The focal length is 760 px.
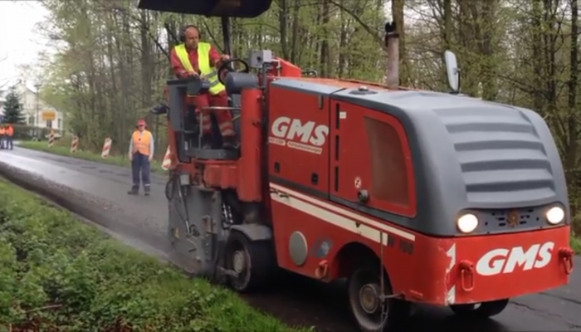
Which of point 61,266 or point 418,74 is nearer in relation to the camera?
point 61,266

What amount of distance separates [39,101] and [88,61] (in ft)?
158

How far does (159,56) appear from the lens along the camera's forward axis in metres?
28.4

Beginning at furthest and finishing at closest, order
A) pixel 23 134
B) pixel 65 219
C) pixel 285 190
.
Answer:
pixel 23 134 → pixel 65 219 → pixel 285 190

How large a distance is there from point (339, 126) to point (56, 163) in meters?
22.8

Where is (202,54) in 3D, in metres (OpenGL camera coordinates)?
(-0.99, 1.25, -8.45)

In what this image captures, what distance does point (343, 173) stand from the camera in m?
6.05

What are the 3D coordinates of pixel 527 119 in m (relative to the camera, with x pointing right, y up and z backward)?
(1.85, 0.36, -5.91)

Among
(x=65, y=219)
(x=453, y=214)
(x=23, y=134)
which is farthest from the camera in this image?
(x=23, y=134)

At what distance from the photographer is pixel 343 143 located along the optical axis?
6.05m

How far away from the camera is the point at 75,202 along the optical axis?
14.0 m

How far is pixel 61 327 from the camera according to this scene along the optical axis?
6.28 metres

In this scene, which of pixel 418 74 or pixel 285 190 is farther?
pixel 418 74

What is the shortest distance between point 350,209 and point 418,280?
0.90m

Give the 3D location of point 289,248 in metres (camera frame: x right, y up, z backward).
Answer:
(-0.01, -0.74, -6.79)

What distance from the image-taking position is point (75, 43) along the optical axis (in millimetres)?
29688

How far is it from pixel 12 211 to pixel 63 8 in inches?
541

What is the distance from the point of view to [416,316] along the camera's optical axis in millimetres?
6457

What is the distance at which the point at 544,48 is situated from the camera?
59.9 ft

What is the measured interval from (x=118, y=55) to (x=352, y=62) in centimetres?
1467

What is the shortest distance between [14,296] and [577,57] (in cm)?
1500

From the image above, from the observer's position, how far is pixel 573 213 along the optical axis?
16.4 meters

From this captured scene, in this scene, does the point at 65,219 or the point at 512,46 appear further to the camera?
the point at 512,46
